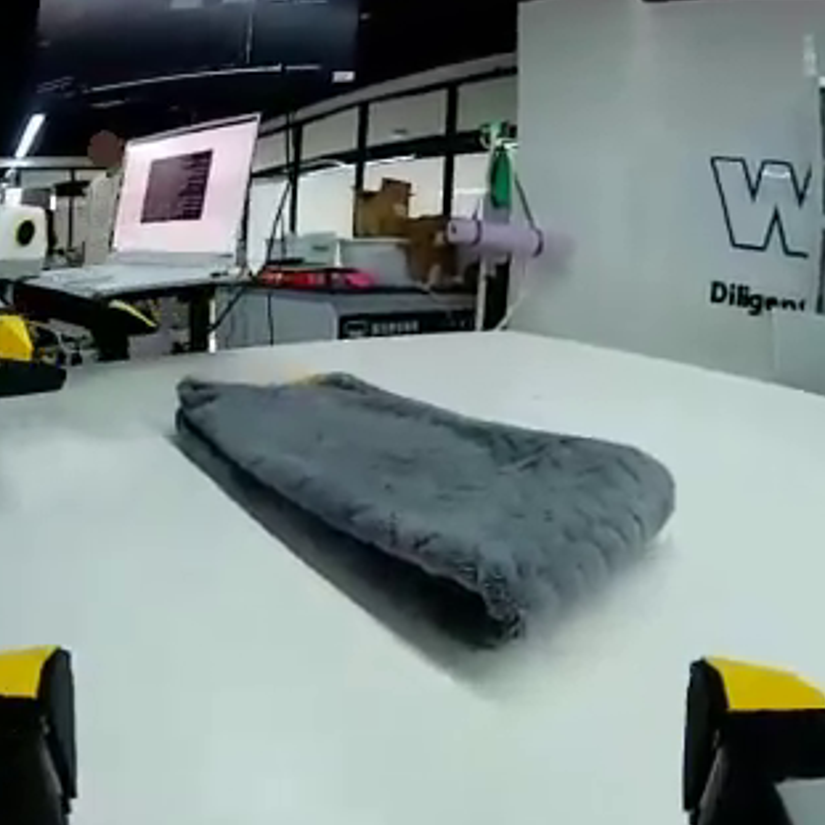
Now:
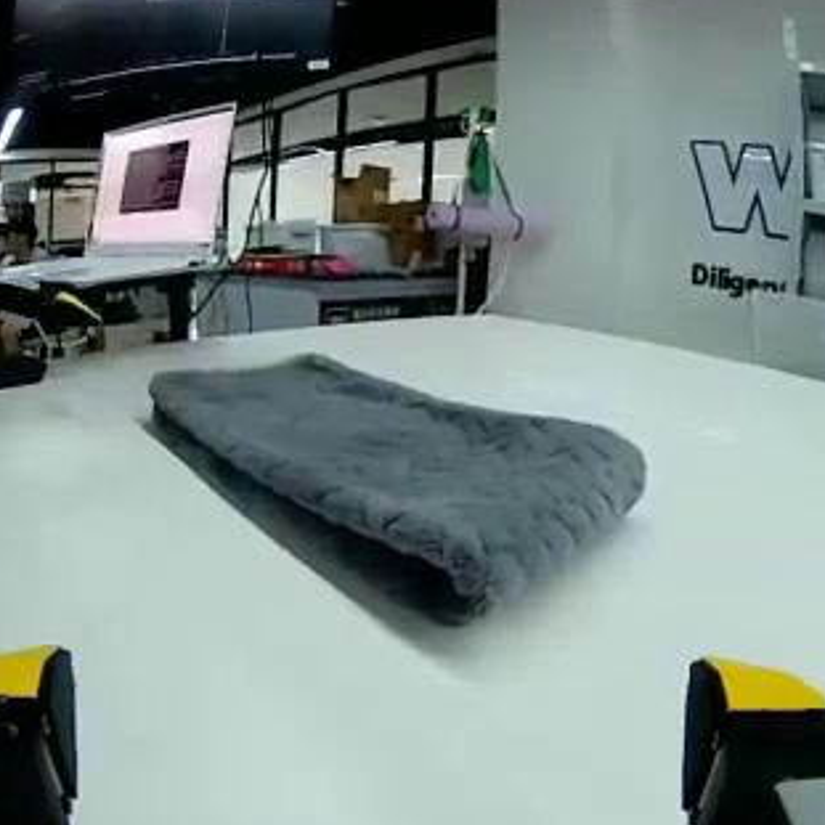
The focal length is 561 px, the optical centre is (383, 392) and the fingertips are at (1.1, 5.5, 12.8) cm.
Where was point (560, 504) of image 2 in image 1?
[593, 526]
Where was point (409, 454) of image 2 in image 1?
[437, 472]
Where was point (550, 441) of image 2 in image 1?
[580, 460]
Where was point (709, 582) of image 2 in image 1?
[739, 604]
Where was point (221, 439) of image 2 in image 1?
[246, 452]
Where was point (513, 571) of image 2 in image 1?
[546, 594]
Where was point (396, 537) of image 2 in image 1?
[427, 558]
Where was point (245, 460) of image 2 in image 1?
[270, 474]
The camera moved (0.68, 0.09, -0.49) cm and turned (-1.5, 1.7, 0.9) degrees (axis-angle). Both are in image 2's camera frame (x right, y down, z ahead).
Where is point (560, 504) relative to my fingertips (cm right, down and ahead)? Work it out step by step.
Same point in image 1: (593, 526)
Lens distortion: too large to triangulate
Estimated depth: about 24.8 cm
Right of the camera: about 8.3 cm
Down from the camera: about 5.2 cm
From the fingertips = (right, down, depth) - fingertips = (8.3, 5.2, 24.8) - (1.1, 5.5, 12.8) = (7.2, -0.3, 12.0) cm
Would closing now pinch that exact spot? no
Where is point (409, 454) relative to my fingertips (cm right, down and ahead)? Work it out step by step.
Same point in image 1: (437, 472)
Lens distortion: small
With the camera's turn undone = (437, 472) rotated by (1.5, -1.7, -0.9) degrees = (421, 456)
Shift in x = 421 - 409 = 12 px
Pixels from centre = 421 - 383 = 38 px
Depth = (focal length * move right - pixels from centre * move ahead) / shift = (561 * 0.68 - 38 * (-0.49)) / 12 = (381.48 - (-18.62)) / 12 = 400.1 / 12 = 33.3 cm
Right of the camera = (x - centre x) * depth / focal length = (409 - 383) * 33.3 / 561 = 1.5 cm
Down from the camera = (y - centre y) * depth / focal length = (454 - 392) * 33.3 / 561 = 3.7 cm
From the fingertips = (right, down, depth) - fingertips = (1.5, 3.7, 33.3) - (1.1, 5.5, 12.8) = (0.4, -1.8, 20.5) cm
Would closing now pinch that exact spot? no
